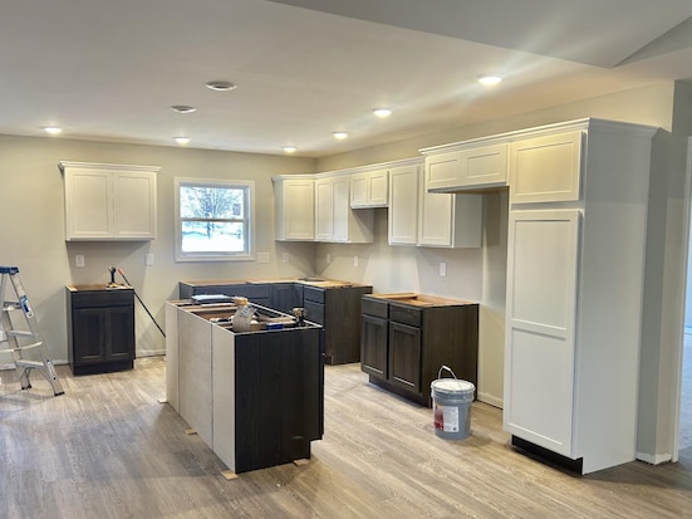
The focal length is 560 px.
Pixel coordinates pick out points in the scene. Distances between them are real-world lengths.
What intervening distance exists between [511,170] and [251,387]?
7.28 ft

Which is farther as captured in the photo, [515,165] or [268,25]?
[515,165]

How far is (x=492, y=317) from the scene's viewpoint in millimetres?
4919

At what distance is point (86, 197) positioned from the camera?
5953mm

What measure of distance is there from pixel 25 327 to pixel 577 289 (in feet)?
18.2

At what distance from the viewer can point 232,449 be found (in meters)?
3.48

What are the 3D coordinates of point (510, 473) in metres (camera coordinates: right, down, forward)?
(1.04, 1.35, 3.55)

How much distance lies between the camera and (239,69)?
3.45 metres

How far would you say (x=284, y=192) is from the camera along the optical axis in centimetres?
715

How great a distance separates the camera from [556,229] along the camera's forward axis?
3.49 metres

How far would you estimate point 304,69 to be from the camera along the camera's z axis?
345 centimetres

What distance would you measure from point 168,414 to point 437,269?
281 centimetres

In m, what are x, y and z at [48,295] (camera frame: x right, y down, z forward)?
(-3.24, 0.40, 6.12)

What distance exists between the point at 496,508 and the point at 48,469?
2.75 meters

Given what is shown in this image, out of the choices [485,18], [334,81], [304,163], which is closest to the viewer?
[485,18]

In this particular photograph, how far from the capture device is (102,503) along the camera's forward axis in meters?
3.09

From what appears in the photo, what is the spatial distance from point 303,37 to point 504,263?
2748 millimetres

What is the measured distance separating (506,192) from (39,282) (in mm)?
4914

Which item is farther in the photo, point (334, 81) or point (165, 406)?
point (165, 406)

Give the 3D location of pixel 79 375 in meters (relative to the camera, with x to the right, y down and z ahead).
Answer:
(-2.76, 1.20, 5.80)

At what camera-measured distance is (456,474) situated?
3.52 metres

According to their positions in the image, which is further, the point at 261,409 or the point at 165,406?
the point at 165,406

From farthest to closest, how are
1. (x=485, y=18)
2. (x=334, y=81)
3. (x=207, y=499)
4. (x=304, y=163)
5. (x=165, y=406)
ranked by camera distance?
(x=304, y=163) > (x=165, y=406) > (x=334, y=81) > (x=207, y=499) > (x=485, y=18)
